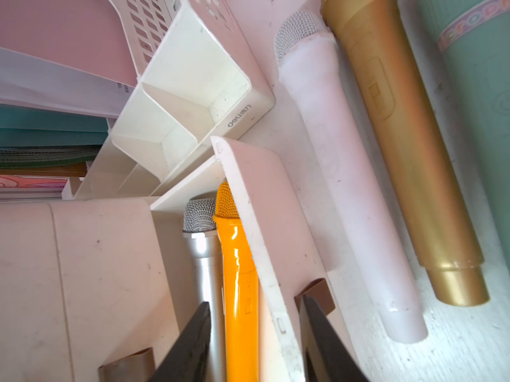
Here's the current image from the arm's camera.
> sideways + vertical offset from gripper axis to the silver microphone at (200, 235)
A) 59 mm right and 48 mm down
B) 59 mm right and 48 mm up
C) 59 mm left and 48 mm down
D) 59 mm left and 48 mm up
C)
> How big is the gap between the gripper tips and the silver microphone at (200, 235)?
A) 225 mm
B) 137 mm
B)
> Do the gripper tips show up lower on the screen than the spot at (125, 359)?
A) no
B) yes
A)
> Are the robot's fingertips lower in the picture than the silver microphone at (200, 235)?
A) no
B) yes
B)
